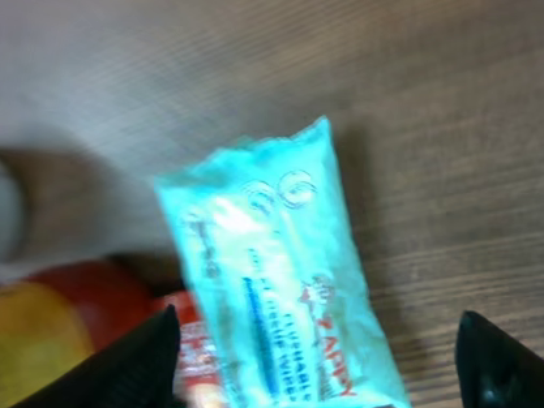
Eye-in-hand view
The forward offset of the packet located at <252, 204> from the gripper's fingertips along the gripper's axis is 0.07 meters.
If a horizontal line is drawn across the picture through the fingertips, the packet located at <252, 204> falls above it.
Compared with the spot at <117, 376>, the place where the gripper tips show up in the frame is higher.
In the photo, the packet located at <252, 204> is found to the left of the gripper.
